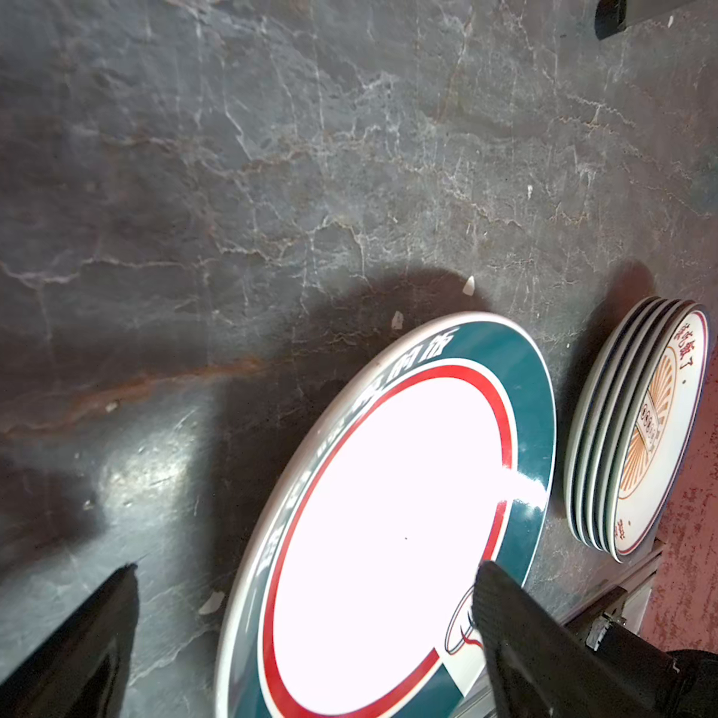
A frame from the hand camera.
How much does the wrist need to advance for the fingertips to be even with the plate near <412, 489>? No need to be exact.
73 millimetres.
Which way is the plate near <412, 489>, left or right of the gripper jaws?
Right.
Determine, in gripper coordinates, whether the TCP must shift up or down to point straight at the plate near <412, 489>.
Down.
